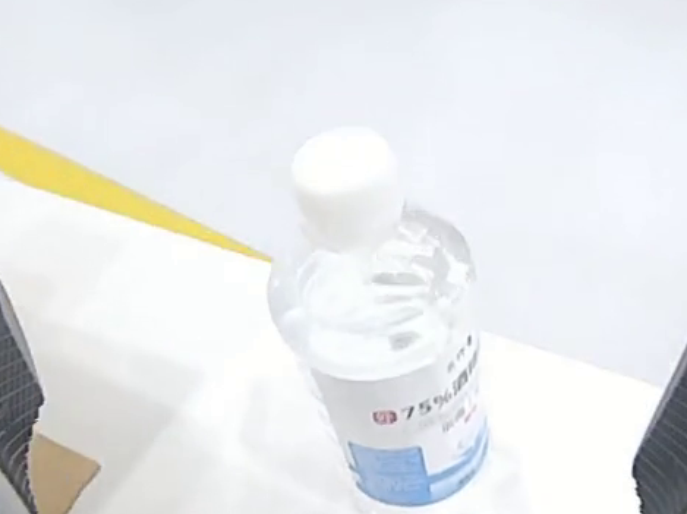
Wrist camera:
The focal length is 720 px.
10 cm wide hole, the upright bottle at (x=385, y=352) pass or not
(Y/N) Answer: Y.
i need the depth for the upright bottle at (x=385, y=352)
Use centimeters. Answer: Roughly 21.5 cm.
